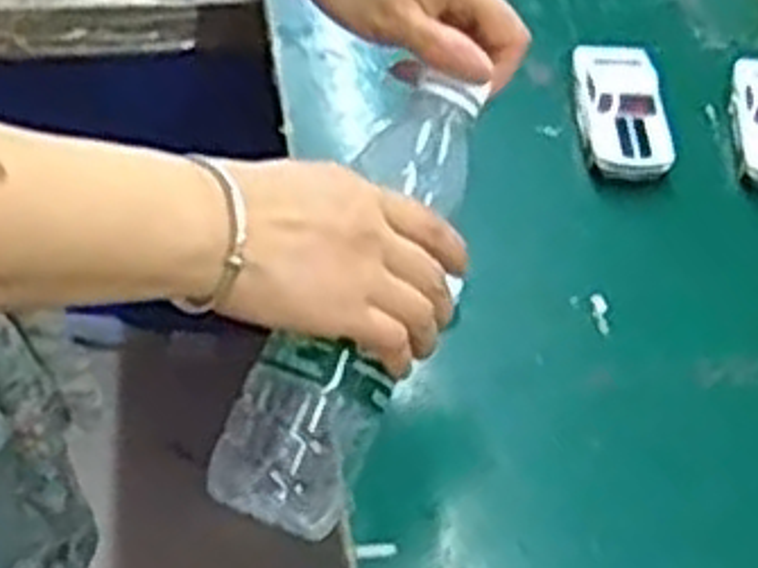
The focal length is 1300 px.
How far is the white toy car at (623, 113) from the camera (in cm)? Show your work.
Edge pixels: (605, 45), (636, 182)
Physical span ≈ 9.0 cm
Span in the image = √((636 - 605)² + (182 - 45)²) = 140 px
Distance from the camera = focal length · physical span / span in the image = 1300 · 9.0 / 140 = 83.6 cm
